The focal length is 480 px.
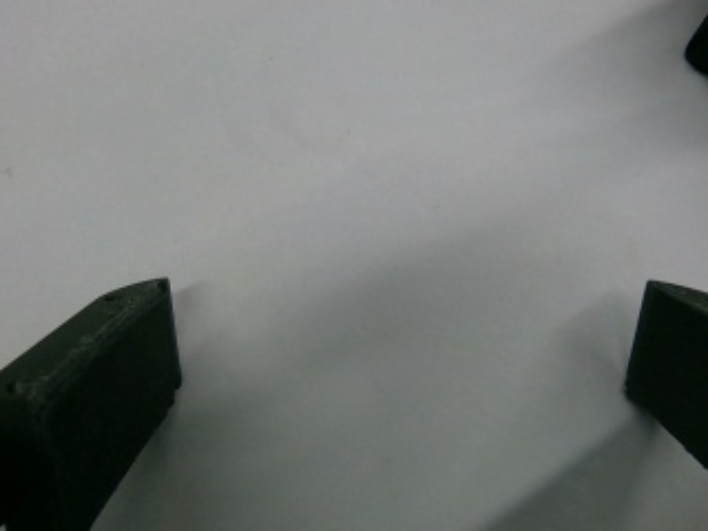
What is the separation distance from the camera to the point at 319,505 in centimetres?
9.2

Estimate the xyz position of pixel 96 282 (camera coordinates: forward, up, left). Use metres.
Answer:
(0.113, -0.004, 0.061)

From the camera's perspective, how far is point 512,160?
4.94 inches

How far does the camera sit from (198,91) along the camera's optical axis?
0.14m

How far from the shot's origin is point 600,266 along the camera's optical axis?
0.11m

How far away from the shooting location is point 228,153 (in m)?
0.13

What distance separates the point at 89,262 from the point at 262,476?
0.07 m

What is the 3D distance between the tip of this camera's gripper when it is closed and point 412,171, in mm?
34

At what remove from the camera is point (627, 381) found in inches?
3.90

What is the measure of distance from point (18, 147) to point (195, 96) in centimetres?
5.0

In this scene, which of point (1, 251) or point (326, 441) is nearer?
point (326, 441)

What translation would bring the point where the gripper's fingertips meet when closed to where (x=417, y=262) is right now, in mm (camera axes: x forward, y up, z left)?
(0, 8, -4)

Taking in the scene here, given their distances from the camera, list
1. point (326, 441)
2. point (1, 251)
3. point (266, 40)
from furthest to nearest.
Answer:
point (266, 40)
point (1, 251)
point (326, 441)

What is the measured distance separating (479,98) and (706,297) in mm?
83

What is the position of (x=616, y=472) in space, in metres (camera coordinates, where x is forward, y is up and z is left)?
(0.093, -0.041, -0.051)

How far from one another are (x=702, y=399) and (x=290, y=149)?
0.341 ft

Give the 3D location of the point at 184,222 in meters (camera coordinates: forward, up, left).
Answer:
(0.120, 0.011, 0.042)

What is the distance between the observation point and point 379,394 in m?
0.10

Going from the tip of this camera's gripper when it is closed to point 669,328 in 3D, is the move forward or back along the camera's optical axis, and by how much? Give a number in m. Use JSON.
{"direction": "back", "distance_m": 0.038}

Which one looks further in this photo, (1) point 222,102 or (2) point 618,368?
(1) point 222,102

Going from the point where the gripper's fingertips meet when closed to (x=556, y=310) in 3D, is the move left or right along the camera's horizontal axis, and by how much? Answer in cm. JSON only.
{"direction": "right", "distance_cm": 3.4}

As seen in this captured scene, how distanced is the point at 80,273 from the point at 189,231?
0.03 m

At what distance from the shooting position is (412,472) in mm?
94

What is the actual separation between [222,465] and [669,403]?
0.08 metres

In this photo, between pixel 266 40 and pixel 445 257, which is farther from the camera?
pixel 266 40

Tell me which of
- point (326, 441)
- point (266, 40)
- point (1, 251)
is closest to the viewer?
point (326, 441)

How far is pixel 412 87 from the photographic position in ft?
0.45
